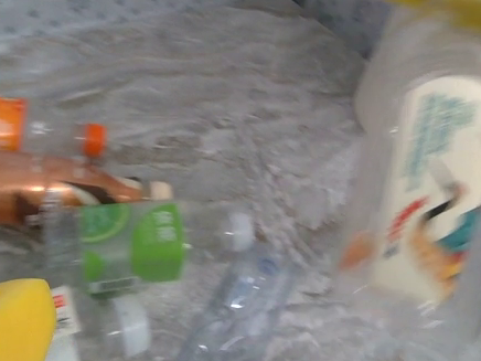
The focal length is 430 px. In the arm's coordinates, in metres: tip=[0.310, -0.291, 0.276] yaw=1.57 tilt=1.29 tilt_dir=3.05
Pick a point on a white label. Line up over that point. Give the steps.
White label: pixel (66, 317)
Spot straight below the gripper: below the image
Error right in the image ≈ -0.069 m
Error up in the image ≈ 0.080 m
Image right, in the arm's axes = (cos(yaw), sin(yaw)) = (cos(1.57), sin(1.57)) = (0.001, 1.000)
Image up, in the arm's axes = (-sin(yaw), cos(yaw)) = (-1.000, 0.001)
Move = error right · image right + error up · image up = -0.069 · (0.001, 1.000) + 0.080 · (-1.000, 0.001) = (-0.080, -0.069) m
New position = tip + move = (0.310, -0.291) + (-0.080, -0.069) = (0.230, -0.360) m
Length of the move = √((-0.080)² + (-0.069)²) = 0.106 m
Lined up before moving (within 0.02 m)? 0.106 ≥ 0.02, so no
